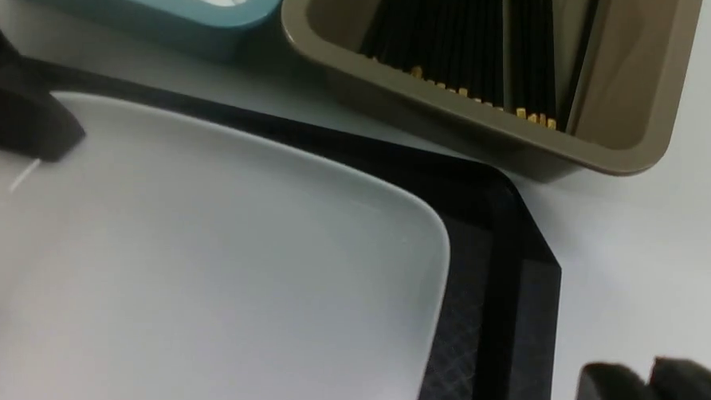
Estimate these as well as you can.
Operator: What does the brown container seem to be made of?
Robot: plastic
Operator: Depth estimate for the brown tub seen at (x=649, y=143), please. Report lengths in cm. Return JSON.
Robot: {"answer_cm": 40.2}
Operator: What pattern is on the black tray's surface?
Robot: a faint crisscross grid
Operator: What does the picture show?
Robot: A white plate sits on a black tray, next to a brown container of dark sticks with gold-coloured ends and part of a blue container, on a white surface.
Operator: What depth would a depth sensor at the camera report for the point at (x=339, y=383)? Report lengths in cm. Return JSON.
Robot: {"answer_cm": 40.1}
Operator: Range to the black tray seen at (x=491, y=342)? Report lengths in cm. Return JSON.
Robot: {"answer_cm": 43.2}
